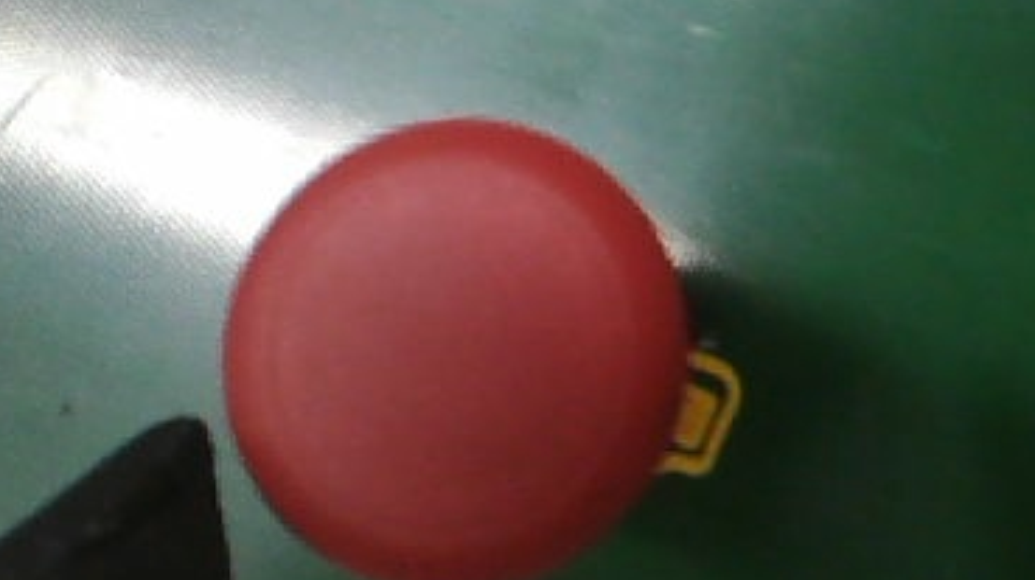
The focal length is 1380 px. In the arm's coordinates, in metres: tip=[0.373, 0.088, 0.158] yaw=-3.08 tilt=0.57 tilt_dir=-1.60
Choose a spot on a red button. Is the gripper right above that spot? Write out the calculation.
Red button: pixel (458, 348)
Going straight down, the gripper lands at: (685, 480)
Gap right in the picture ≈ -0.019 m
Gap up in the picture ≈ 0.013 m
Picture right, in the arm's axes = (cos(yaw), sin(yaw)) = (cos(-3.08), sin(-3.08)) = (-0.998, -0.062)
Picture up, in the arm's axes = (-sin(yaw), cos(yaw)) = (0.062, -0.998)
Move = gap right × picture right + gap up × picture up = -0.019 × (-0.998, -0.062) + 0.013 × (0.062, -0.998) = (0.020, -0.012) m
Goal = tip + move = (0.373, 0.088) + (0.020, -0.012) = (0.393, 0.076) m
Length of the move = √(0.020² + (-0.012)²) = 0.023 m
Lined up (within 0.02 m)? 0.023 ≥ 0.02, so no
